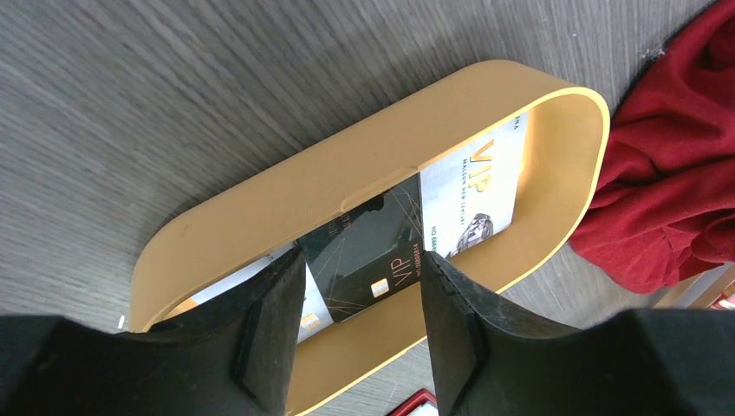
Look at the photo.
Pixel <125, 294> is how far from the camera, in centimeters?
14.1 centimeters.
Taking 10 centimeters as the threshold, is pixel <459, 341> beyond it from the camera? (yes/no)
No.
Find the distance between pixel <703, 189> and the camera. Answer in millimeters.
192 millimeters.
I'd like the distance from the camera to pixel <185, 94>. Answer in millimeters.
111 millimeters.
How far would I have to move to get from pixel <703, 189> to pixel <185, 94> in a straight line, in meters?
0.244 meters.
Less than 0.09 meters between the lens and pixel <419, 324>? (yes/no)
No.
